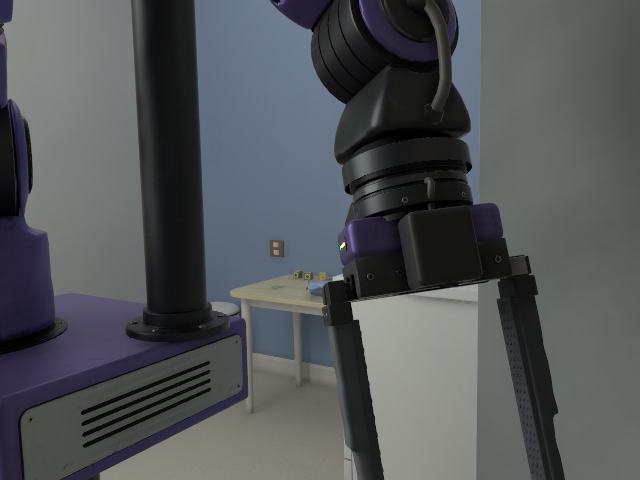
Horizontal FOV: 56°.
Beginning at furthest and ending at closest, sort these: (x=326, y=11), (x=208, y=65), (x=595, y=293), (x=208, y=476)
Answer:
(x=208, y=65), (x=208, y=476), (x=595, y=293), (x=326, y=11)

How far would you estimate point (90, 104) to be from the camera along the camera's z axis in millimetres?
2969

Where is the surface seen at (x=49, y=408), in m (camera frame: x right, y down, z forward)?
(-0.179, 0.111, 0.399)

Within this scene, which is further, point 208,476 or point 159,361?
point 208,476

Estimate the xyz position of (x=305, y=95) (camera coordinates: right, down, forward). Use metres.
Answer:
(-0.069, -0.688, 2.872)

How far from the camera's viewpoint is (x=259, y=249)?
3.125m

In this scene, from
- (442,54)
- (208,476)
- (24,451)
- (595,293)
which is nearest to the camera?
(442,54)

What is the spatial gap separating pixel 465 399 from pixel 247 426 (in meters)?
1.641

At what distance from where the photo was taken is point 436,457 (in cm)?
110.4

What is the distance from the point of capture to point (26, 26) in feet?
8.783

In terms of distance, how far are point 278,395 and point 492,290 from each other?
2.525 metres

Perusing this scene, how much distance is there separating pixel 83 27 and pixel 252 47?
2.674 feet

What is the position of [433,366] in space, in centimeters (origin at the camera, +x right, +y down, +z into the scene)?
(20.5, 22.8, 108.7)

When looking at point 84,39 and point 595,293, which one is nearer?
point 595,293

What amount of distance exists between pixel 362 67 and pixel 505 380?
27.1cm

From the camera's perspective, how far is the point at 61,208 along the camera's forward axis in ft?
9.388

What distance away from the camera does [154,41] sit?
19.06 inches

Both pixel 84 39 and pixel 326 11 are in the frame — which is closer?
pixel 326 11

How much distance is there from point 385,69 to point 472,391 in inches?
33.60

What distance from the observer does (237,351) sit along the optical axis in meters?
0.558

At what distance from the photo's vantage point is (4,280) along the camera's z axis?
479 mm

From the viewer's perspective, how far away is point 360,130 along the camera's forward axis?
0.312 m

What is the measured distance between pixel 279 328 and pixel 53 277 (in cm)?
111.6
